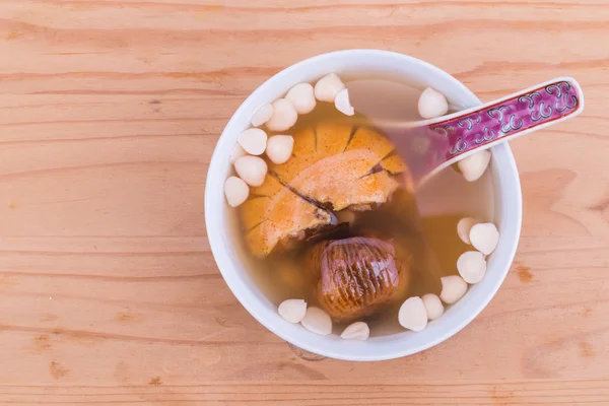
<question>the bowl rim at (250, 295), width</question>
<answer>11.8 cm</answer>
<question>Is the white ceramic bowl at (235, 254)'s width under 5 cm? True or false?</question>
<answer>false</answer>
<question>How far does the camera sit from the bowl rim at (250, 295)?</question>
<answer>33.7 cm</answer>
